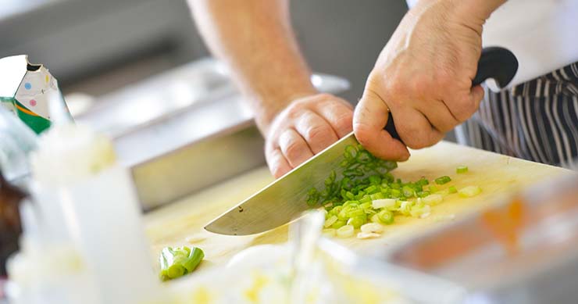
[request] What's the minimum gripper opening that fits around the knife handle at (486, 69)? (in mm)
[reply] 31
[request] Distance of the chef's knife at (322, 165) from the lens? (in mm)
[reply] 1185
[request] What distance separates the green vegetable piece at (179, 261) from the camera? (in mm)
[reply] 1135
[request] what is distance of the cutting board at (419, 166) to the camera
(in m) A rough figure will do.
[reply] 1.26
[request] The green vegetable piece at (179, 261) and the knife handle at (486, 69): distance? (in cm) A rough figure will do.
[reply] 34
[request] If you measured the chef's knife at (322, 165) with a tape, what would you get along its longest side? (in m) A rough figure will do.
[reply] 0.31
